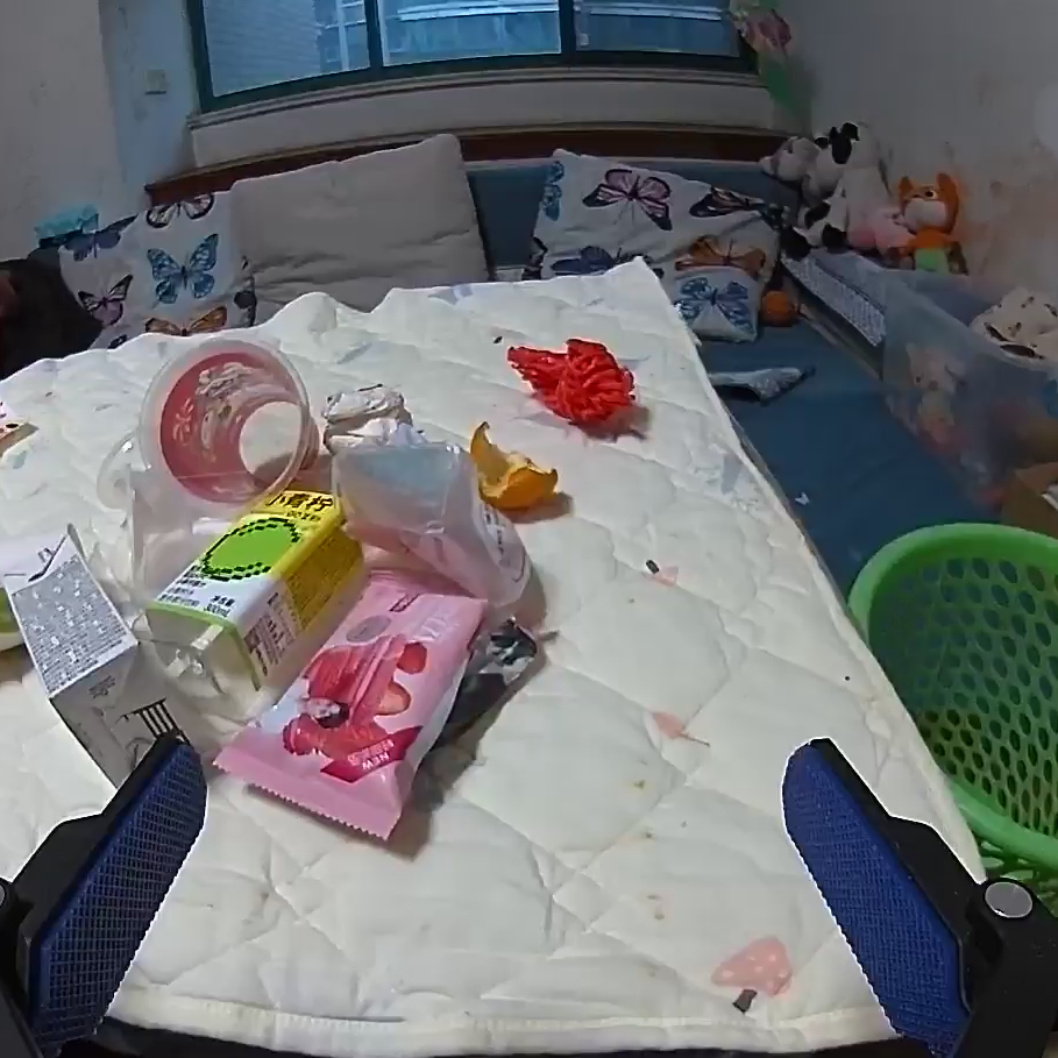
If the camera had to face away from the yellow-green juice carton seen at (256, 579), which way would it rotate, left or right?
Right
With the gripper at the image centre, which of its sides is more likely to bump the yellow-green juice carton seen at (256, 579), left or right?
Left
